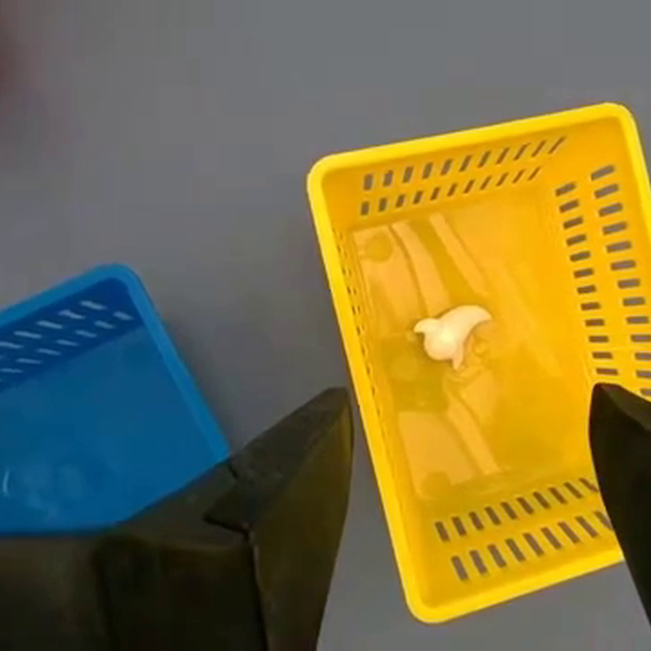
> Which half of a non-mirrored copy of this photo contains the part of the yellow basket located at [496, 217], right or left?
Right.
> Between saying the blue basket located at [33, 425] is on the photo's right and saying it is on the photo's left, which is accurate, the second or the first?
The second.
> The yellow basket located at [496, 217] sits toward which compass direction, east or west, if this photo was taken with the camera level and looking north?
East.
